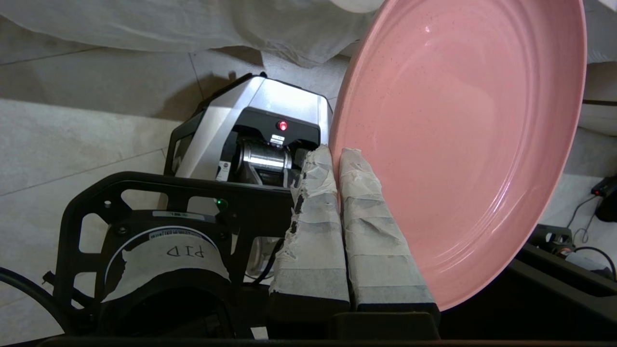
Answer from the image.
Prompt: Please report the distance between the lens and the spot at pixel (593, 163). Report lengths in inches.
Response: About 89.1 inches from the camera.

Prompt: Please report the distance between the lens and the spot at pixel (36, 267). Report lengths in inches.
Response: About 39.5 inches from the camera.

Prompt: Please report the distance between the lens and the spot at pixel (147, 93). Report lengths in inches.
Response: About 38.7 inches from the camera.

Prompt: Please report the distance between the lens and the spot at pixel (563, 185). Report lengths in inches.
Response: About 86.4 inches from the camera.

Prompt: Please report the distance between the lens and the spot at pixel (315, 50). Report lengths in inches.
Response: About 33.2 inches from the camera.

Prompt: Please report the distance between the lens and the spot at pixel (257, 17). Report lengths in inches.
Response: About 27.8 inches from the camera.

